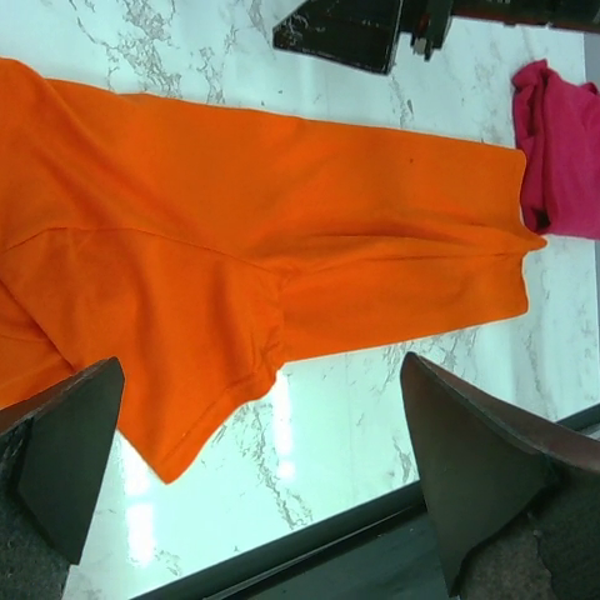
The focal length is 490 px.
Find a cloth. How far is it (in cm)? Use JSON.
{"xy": [209, 246], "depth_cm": 34.4}
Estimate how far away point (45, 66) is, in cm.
30.7
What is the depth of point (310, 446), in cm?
42.3
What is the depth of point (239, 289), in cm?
35.6
